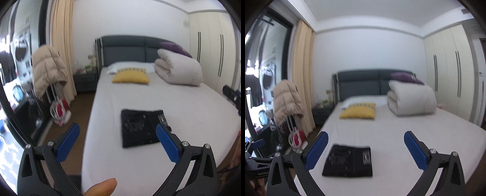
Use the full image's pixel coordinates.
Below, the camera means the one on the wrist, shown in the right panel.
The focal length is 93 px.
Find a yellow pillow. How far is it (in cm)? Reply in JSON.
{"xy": [358, 112], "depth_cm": 106.8}
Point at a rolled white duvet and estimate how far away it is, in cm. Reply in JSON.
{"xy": [410, 101], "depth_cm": 96.8}
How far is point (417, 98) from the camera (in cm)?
96.1
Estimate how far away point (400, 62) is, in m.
2.069
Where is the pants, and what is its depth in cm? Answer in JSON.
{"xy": [349, 161], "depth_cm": 41.1}
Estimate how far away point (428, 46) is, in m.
1.867
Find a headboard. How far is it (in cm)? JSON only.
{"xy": [359, 84], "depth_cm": 195.0}
